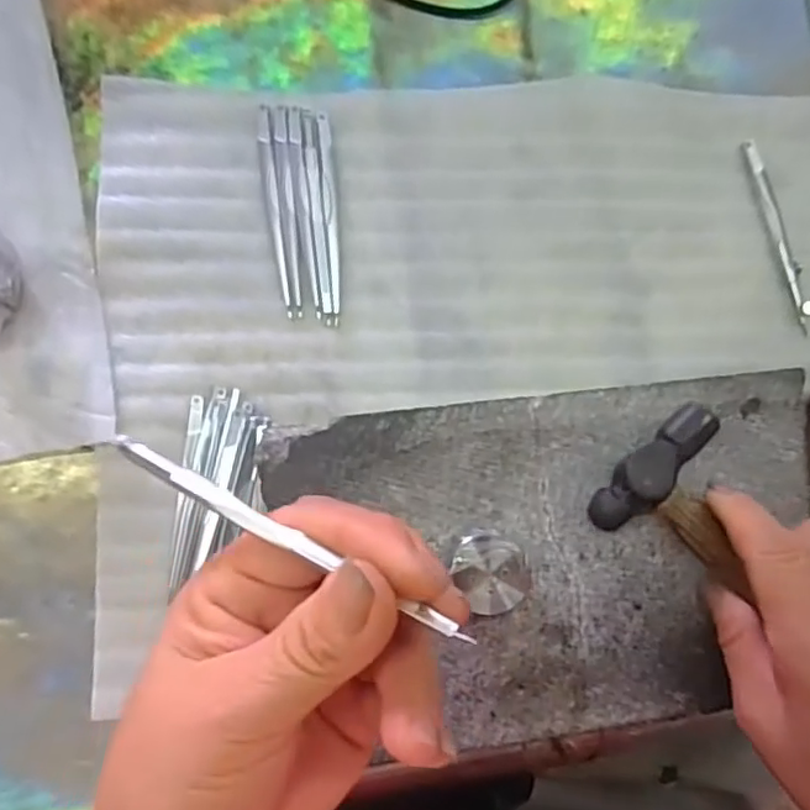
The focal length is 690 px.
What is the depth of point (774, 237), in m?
0.372
